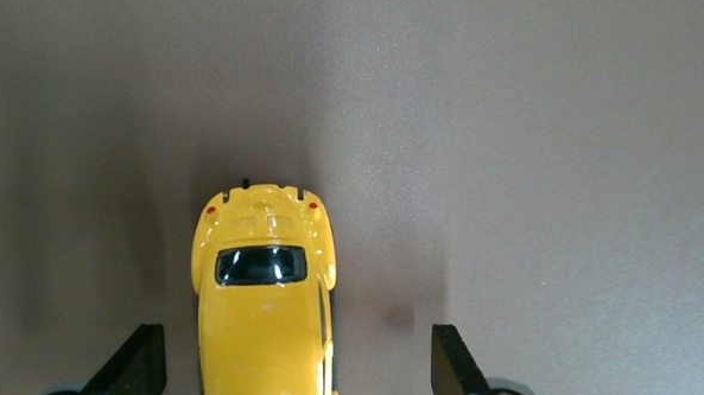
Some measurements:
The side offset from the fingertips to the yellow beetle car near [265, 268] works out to 7 mm left.
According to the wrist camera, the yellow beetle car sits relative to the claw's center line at 35 mm up.
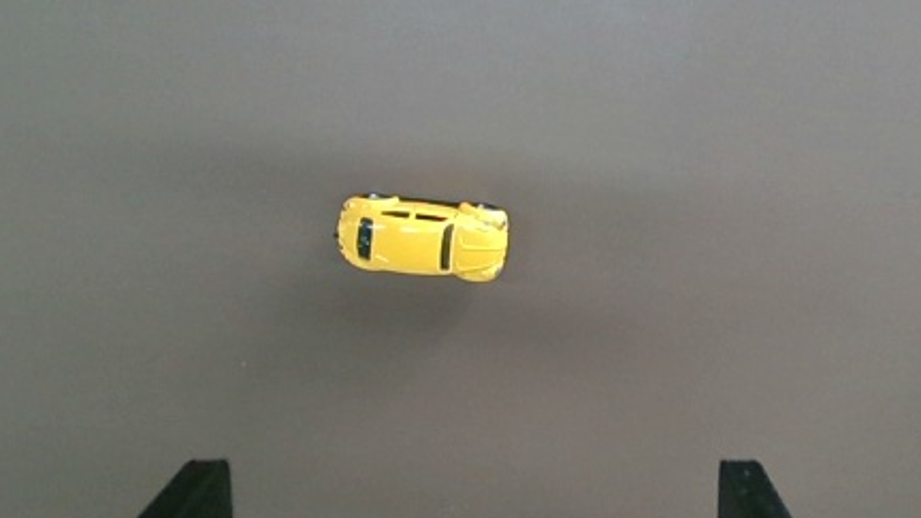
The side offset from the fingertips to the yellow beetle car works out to 75 mm left.
